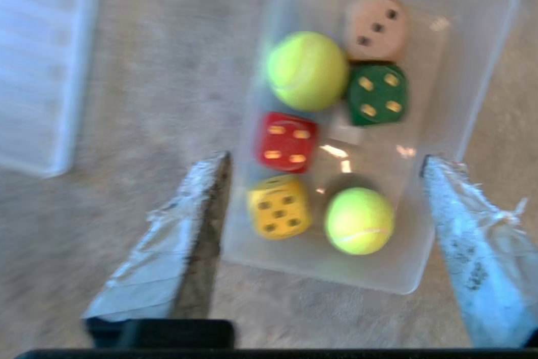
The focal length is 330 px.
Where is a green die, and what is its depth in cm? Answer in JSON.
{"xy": [377, 93], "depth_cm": 28.4}
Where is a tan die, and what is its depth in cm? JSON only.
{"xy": [376, 29], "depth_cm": 27.6}
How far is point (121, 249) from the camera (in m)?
0.365
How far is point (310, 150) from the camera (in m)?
0.295
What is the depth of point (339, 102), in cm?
33.1
